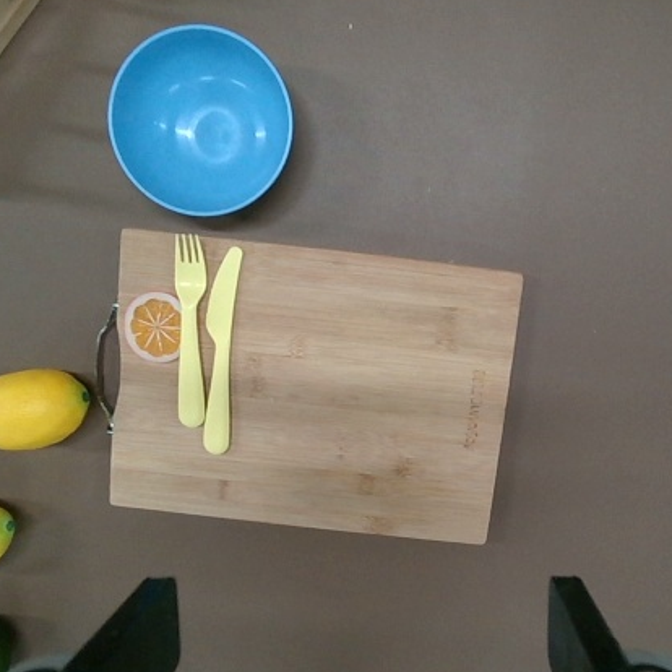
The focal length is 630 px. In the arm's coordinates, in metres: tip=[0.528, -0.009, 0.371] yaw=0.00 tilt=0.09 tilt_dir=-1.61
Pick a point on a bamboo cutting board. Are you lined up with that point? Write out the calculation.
Bamboo cutting board: pixel (372, 361)
Where the gripper would land: (393, 348)
Error right in the image ≈ -0.017 m
Error up in the image ≈ -0.010 m
Image right, in the arm's axes = (cos(yaw), sin(yaw)) = (cos(0.00), sin(0.00)) = (1.000, 0.000)
Image up, in the arm's axes = (-sin(yaw), cos(yaw)) = (0.000, 1.000)
Move = error right * image right + error up * image up = -0.017 * (1.000, 0.000) + (-0.010) * (0.000, 1.000) = (-0.017, -0.010) m
New position = tip + move = (0.528, -0.009) + (-0.017, -0.010) = (0.511, -0.019) m
Length of the move = sqrt((-0.017)^2 + (-0.010)^2) = 0.01972 m
Lined up (within 0.02 m)? 0.01972 < 0.02, so yes
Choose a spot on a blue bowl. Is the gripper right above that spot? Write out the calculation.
Blue bowl: pixel (198, 111)
Where the gripper would land: (393, 348)
Error right in the image ≈ -0.149 m
Error up in the image ≈ 0.192 m
Image right, in the arm's axes = (cos(yaw), sin(yaw)) = (cos(0.00), sin(0.00)) = (1.000, 0.000)
Image up, in the arm's axes = (-sin(yaw), cos(yaw)) = (0.000, 1.000)
Move = error right * image right + error up * image up = -0.149 * (1.000, 0.000) + 0.192 * (0.000, 1.000) = (-0.149, 0.192) m
New position = tip + move = (0.528, -0.009) + (-0.149, 0.192) = (0.379, 0.183) m
Length of the move = sqrt((-0.149)^2 + 0.192^2) = 0.243 m
Lined up (within 0.02 m)? 0.243 >= 0.02, so no
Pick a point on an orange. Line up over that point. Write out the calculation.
Orange: pixel (151, 314)
Where the gripper would land: (393, 348)
Error right in the image ≈ -0.197 m
Error up in the image ≈ 0.033 m
Image right, in the arm's axes = (cos(yaw), sin(yaw)) = (cos(0.00), sin(0.00)) = (1.000, 0.000)
Image up, in the arm's axes = (-sin(yaw), cos(yaw)) = (0.000, 1.000)
Move = error right * image right + error up * image up = -0.197 * (1.000, 0.000) + 0.033 * (0.000, 1.000) = (-0.197, 0.033) m
New position = tip + move = (0.528, -0.009) + (-0.197, 0.033) = (0.331, 0.024) m
Length of the move = sqrt((-0.197)^2 + 0.033^2) = 0.200 m
Lined up to begin with (within 0.02 m)? 0.200 >= 0.02, so no
